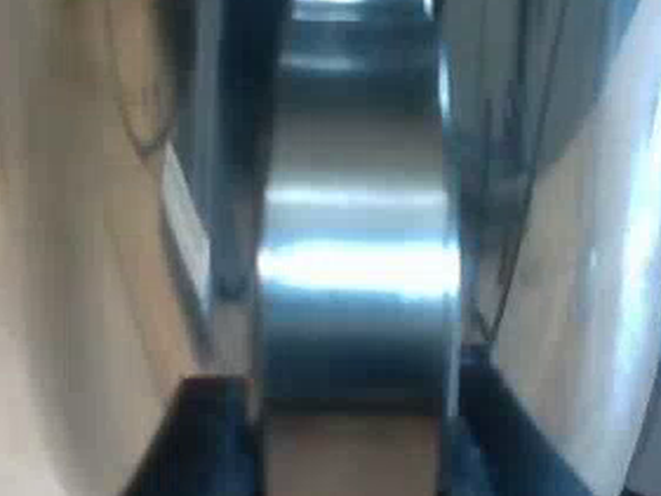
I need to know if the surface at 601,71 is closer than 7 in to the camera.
Yes.
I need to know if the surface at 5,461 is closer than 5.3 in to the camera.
No.
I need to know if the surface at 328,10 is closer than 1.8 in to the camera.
No.
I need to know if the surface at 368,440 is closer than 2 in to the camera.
No.
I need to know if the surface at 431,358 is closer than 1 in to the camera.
No.
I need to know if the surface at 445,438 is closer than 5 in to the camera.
Yes.
